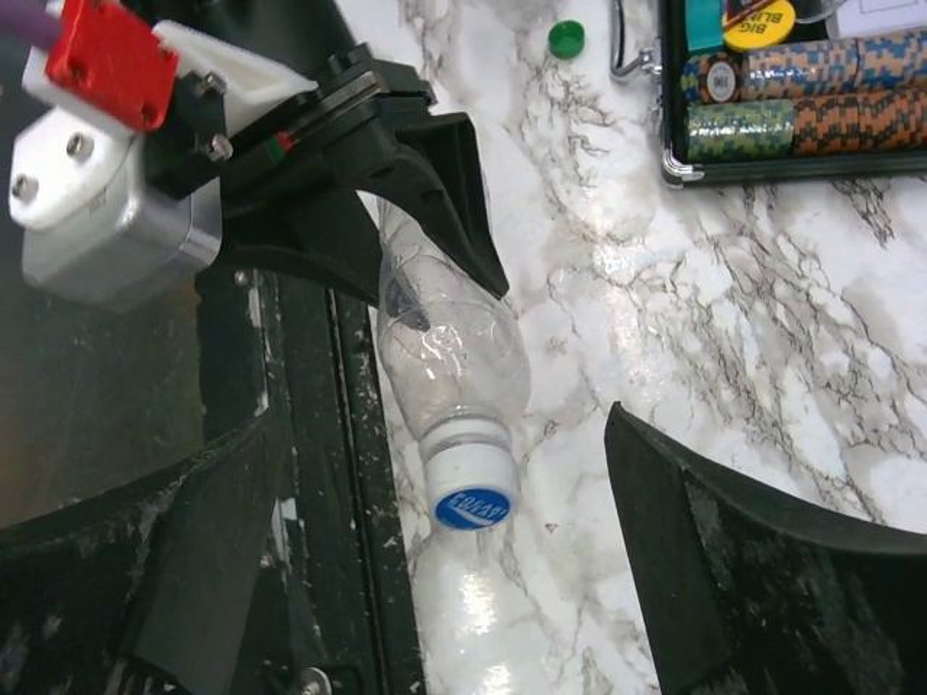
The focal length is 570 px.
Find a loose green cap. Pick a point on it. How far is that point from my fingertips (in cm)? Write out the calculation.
Where the fingertips would meet: at (444, 426), depth ≈ 14.9 cm
Loose green cap: at (565, 38), depth ≈ 47.4 cm
Forward = object depth - fingertip depth = 47.4 - 14.9 = 32.5 cm
Right of the fingertips ≈ 8.9 cm
Down from the fingertips ≈ -28.2 cm
Straight-line distance = sqrt(forward^2 + right^2 + down^2) = sqrt(32.5^2 + 8.9^2 + (-28.2)^2) = 43.9 cm
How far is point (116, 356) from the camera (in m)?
0.516
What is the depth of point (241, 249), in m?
0.188
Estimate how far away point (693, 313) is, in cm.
40.8
